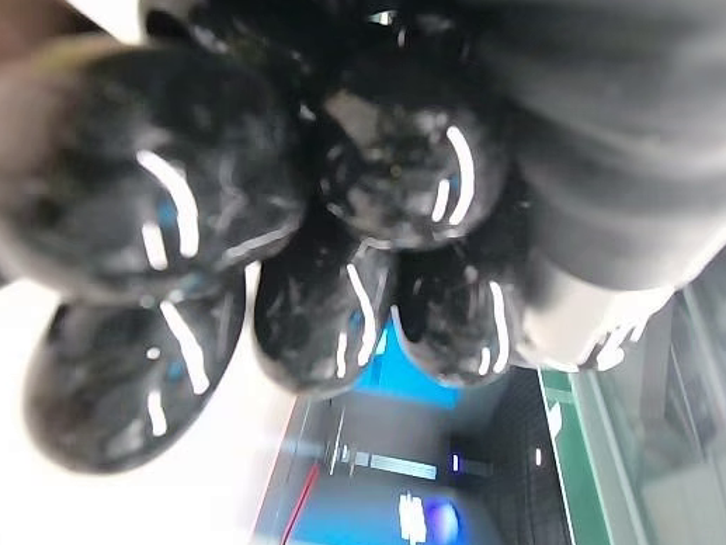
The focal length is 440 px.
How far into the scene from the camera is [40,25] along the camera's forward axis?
66 mm

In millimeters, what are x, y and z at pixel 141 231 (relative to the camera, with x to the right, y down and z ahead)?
(-24, -4, 50)

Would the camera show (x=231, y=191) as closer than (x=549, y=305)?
Yes

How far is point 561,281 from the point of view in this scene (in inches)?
2.78

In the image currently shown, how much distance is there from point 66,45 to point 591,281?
3.07 inches

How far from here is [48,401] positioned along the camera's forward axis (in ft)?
0.211

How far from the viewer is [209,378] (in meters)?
0.070

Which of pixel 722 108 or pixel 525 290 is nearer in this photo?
pixel 722 108

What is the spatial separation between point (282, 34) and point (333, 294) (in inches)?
1.51

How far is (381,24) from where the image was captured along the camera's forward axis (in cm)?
7.0

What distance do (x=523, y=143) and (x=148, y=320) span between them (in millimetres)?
57

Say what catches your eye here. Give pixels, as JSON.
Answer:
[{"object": "blue panel", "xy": [405, 513]}]

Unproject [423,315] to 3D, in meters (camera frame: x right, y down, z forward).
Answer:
(0.011, 0.008, 0.077)

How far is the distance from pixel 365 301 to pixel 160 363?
3.1 centimetres

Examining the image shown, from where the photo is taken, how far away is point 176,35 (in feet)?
0.230

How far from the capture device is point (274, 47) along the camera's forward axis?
0.064 m

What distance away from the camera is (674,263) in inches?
2.40
